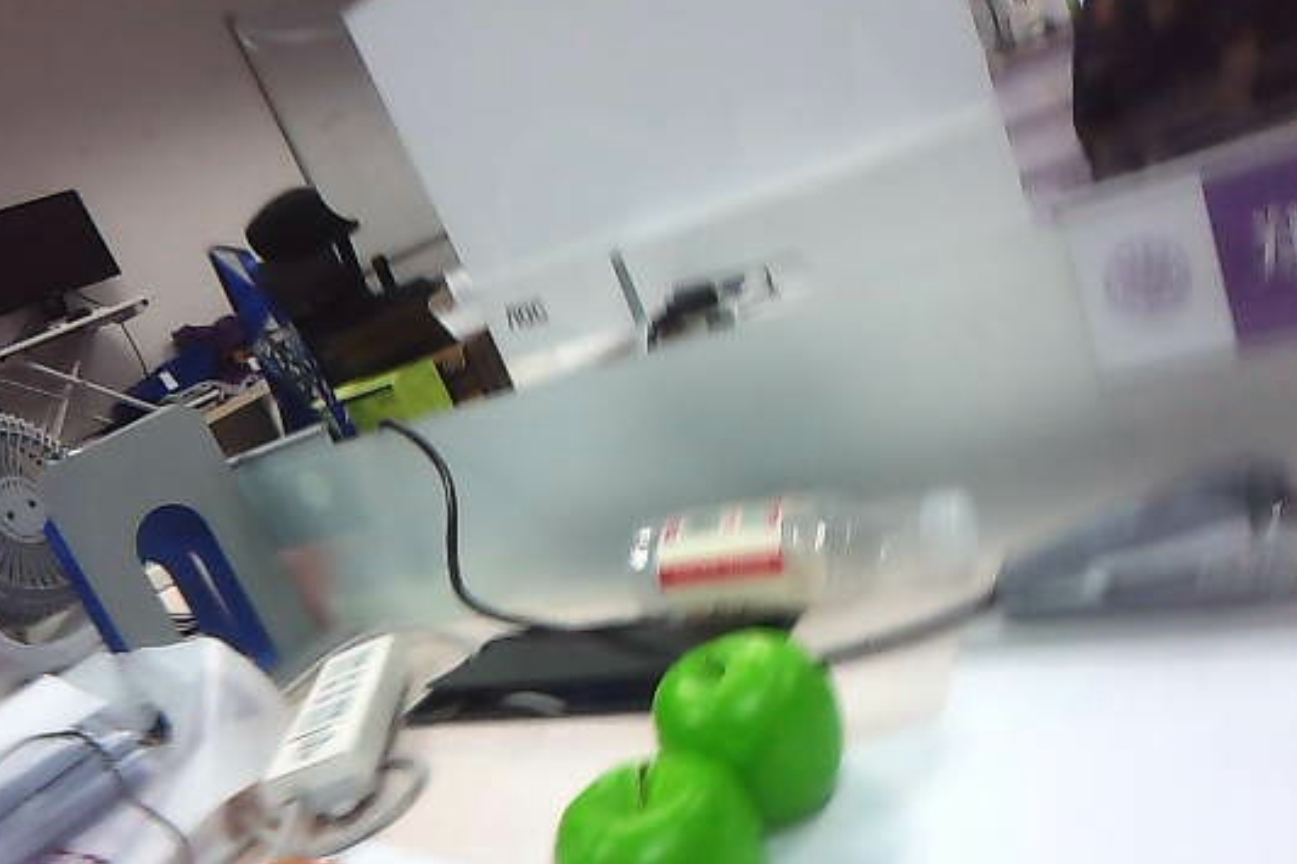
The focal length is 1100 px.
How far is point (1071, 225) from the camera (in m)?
0.52
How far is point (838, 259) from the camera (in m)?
0.73
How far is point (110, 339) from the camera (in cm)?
398.4
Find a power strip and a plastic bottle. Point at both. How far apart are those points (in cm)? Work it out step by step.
Power strip: at (327, 762), depth: about 63.3 cm
Plastic bottle: at (792, 553), depth: about 62.4 cm
Gap across the image: about 29.0 cm
Depth gap = 63.3 - 62.4 = 0.9 cm
Total distance = sqrt(gap across the image^2 + depth gap^2) = sqrt(29.0^2 + 0.9^2) = 29.0 cm
